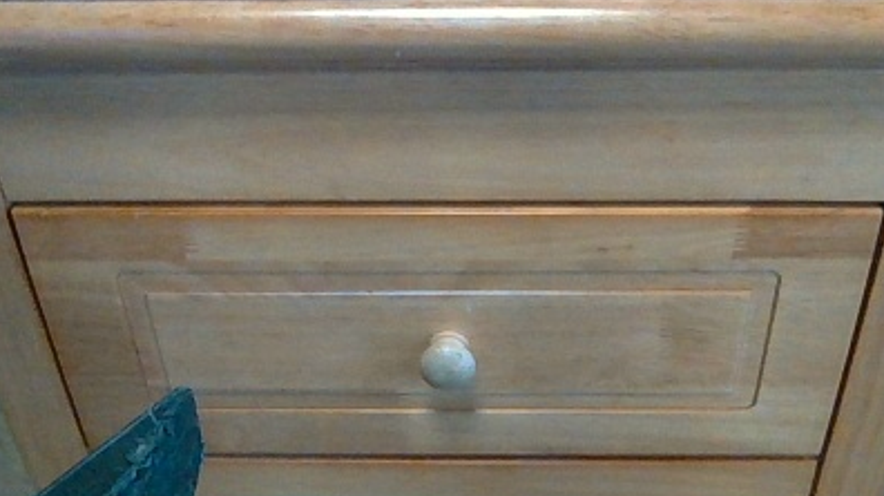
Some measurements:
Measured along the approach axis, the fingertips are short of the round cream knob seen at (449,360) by 0.235m.
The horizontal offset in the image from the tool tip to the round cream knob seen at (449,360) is 0.021m to the left.
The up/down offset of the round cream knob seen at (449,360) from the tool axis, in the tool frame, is 0.187m down.
